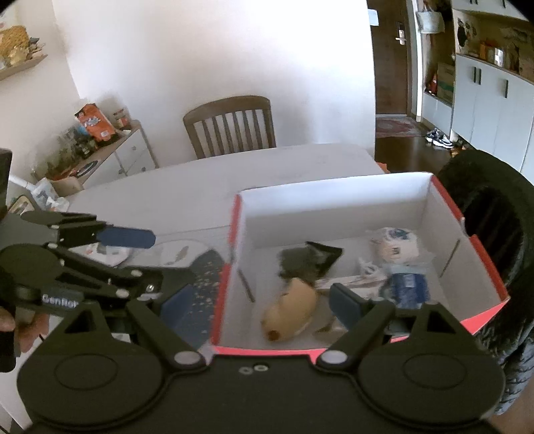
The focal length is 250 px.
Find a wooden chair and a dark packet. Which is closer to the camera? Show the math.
Wooden chair: at (229, 126), depth ~ 122.1 cm
Dark packet: at (311, 259), depth ~ 31.3 cm
Comparison: 31.3 < 122.1
Closer: dark packet
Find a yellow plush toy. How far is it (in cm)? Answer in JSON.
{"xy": [293, 309], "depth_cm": 25.6}
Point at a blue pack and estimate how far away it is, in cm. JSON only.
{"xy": [408, 289], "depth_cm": 23.4}
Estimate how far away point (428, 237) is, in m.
0.31
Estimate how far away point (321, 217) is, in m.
0.34
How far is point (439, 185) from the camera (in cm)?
26.3
